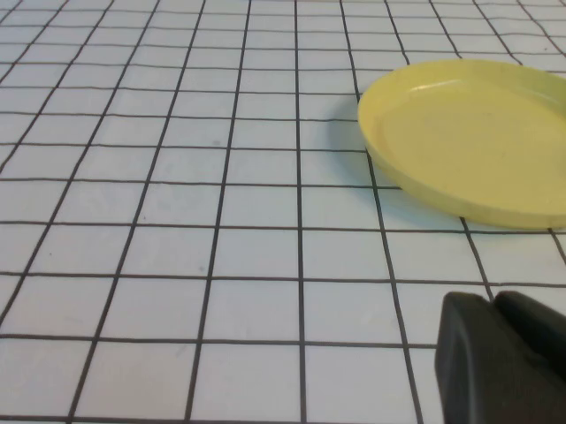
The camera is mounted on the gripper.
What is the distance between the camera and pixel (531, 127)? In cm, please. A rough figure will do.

39 cm.

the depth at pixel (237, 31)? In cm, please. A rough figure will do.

52 cm.

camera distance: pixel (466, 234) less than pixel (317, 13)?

Yes.

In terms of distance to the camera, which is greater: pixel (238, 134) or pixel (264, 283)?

Pixel (238, 134).

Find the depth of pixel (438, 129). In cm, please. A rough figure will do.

39 cm.

